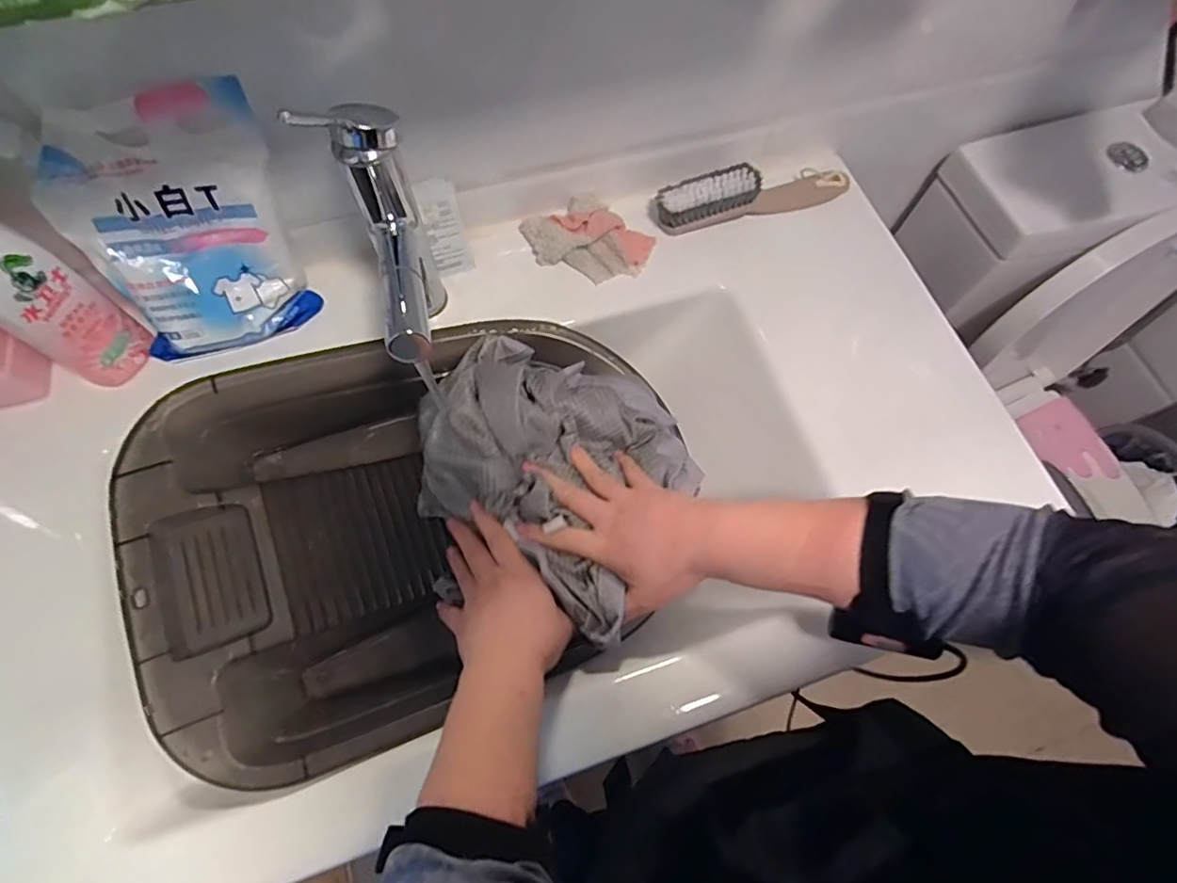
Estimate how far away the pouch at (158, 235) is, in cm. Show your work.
Opposite edges: (127, 96), (216, 351)
Actual size across the view ≈ 21.8 cm
Apparent size = √((216 − 127)² + (351 − 96)²) = 270 px
Focal length ≈ 570 px
Distance = focal length × actual size ÷ apparent size = 570 × 21.8 ÷ 270 = 46.0 cm
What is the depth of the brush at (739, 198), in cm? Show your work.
Opposite edges: (653, 213), (847, 175)
Actual size across the view ≈ 20.9 cm
Apparent size = √((847 − 653)² + (213 − 175)²) = 198 px
Distance = focal length × actual size ÷ apparent size = 570 × 20.9 ÷ 198 = 60.2 cm
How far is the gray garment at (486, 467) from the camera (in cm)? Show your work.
Opposite edges: (485, 336), (697, 494)
Actual size across the view ≈ 23.1 cm
Apparent size = √((697 − 485)² + (494 − 336)²) = 264 px
Distance = focal length × actual size ÷ apparent size = 570 × 23.1 ÷ 264 = 49.9 cm
